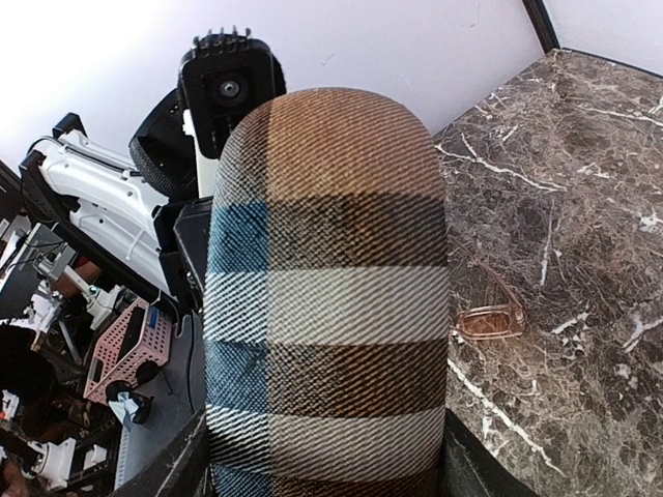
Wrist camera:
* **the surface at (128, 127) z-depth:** 53.9 cm.
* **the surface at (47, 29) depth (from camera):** 40.4 cm.
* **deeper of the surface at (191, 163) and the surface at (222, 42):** The surface at (191, 163).
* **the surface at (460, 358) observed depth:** 32.4 cm.
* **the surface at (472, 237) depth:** 40.6 cm.
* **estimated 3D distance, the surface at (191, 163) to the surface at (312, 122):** 16.2 cm.
